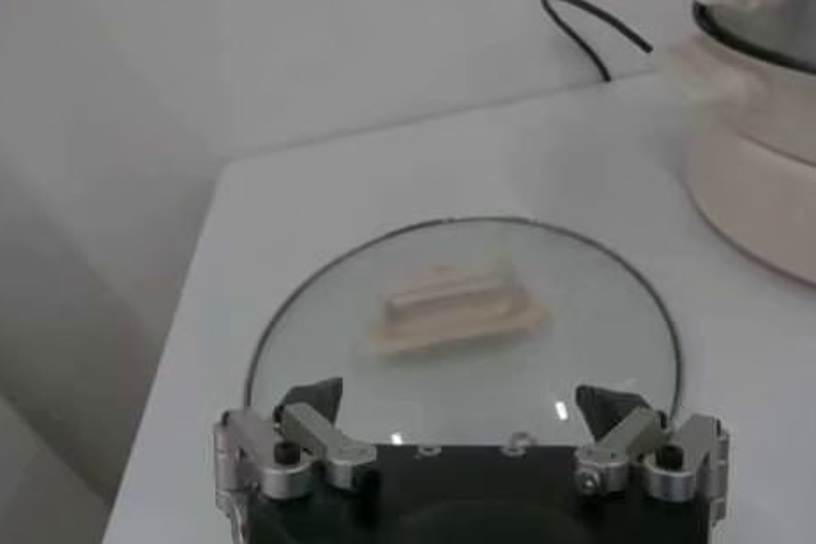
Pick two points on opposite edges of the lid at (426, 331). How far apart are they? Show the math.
Actual size ≈ 28.4 cm
Edges: (265, 331), (673, 331)
Apparent size = 673 − 265 = 408 px
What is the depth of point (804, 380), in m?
0.335
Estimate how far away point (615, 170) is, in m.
0.532
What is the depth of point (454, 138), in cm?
62.4
